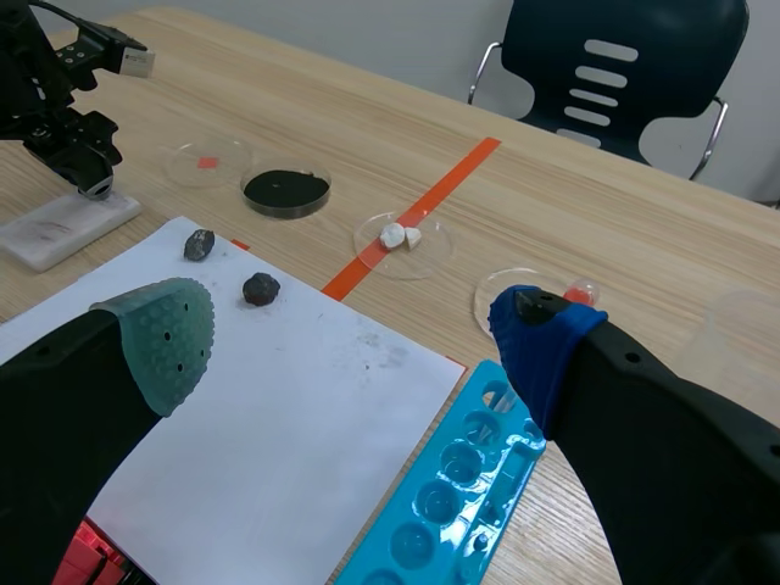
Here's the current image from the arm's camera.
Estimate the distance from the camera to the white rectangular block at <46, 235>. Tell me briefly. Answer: About 39.1 centimetres from the camera.
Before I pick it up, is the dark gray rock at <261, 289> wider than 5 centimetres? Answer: Nope
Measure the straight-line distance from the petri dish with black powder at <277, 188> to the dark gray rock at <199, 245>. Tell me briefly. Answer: roughly 11.2 centimetres
